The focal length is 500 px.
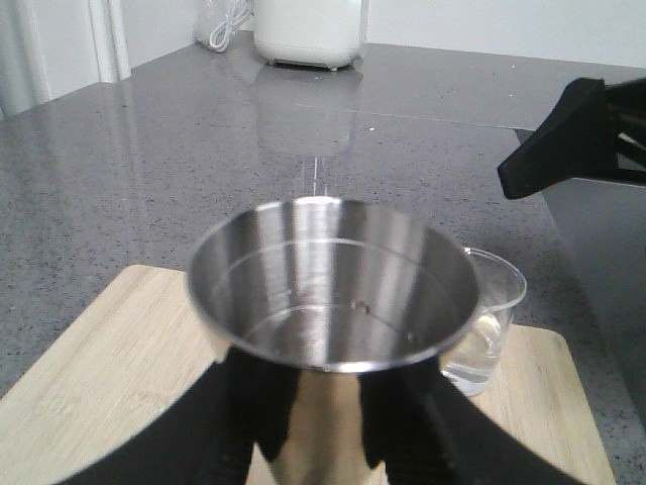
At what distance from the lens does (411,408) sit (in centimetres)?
8.2

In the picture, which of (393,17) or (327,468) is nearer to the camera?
(327,468)

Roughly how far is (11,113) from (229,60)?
17.91 inches

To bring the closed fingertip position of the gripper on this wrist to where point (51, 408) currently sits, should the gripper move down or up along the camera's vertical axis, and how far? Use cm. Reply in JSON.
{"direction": "down", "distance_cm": 5.2}

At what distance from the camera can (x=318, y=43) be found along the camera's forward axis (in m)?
0.917

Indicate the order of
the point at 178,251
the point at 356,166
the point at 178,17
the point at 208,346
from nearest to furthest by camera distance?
the point at 208,346 → the point at 178,251 → the point at 356,166 → the point at 178,17

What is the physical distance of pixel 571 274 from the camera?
1.290 feet

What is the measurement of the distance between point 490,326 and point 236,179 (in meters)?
0.320

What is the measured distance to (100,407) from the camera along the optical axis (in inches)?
9.16

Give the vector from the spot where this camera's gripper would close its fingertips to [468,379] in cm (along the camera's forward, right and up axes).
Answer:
(14.6, 7.6, -4.9)

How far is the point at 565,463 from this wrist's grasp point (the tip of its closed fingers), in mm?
171

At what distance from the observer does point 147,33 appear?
909 millimetres

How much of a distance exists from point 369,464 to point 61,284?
31.0 centimetres

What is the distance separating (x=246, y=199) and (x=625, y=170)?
0.997ft

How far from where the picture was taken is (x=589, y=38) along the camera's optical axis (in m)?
1.203

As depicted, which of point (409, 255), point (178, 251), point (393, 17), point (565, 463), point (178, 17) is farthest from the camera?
point (393, 17)

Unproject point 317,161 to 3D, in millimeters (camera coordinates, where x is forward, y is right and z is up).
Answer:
(563, -7, 69)

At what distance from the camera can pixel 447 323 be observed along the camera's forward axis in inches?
3.49

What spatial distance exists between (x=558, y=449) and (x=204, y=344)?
18.2cm

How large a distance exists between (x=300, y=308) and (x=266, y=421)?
30 mm

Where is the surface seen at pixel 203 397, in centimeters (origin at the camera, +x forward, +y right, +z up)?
(8.1, -1.9, -2.8)

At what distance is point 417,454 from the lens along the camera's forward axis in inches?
3.39

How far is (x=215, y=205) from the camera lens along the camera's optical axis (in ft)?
1.482

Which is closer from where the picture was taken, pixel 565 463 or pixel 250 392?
pixel 250 392

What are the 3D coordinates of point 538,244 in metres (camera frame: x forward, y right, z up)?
(0.431, 0.185, -0.019)

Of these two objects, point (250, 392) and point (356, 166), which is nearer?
point (250, 392)

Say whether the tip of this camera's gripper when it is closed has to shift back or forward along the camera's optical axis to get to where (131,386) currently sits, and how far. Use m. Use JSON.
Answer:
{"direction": "forward", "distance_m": 0.128}
